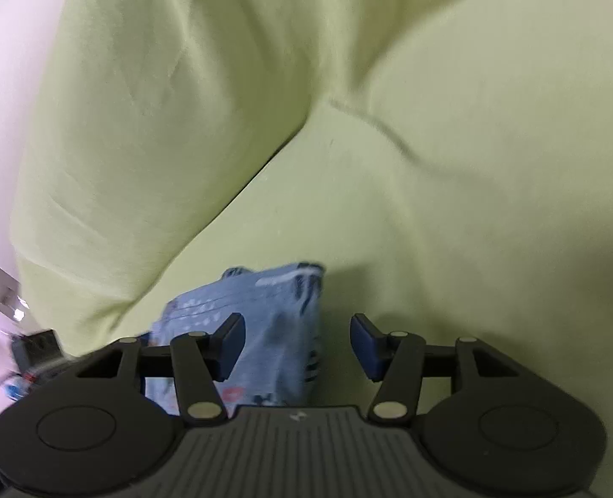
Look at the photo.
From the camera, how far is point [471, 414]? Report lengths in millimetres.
52 millimeters.
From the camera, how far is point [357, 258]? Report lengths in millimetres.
182 millimeters.
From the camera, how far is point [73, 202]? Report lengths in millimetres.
423 millimeters.
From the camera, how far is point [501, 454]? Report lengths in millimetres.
40 millimeters.
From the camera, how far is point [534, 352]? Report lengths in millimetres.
81 millimeters.
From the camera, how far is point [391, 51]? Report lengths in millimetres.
268 millimeters.
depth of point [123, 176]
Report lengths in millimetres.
378 millimeters.
